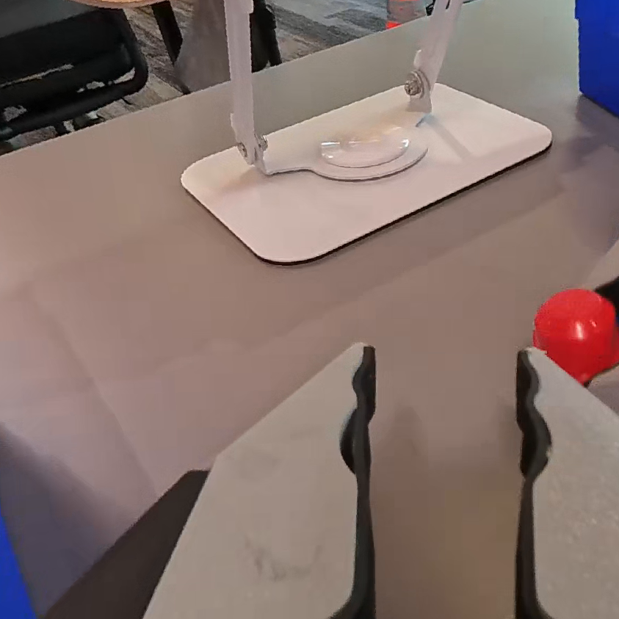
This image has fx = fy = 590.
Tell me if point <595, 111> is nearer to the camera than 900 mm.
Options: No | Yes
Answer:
Yes
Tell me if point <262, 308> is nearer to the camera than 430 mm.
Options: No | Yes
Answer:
Yes
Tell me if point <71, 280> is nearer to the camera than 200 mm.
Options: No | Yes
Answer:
No
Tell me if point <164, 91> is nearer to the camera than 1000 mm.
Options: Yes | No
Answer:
No
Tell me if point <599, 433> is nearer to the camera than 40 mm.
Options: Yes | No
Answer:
No
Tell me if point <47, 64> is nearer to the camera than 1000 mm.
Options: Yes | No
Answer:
No
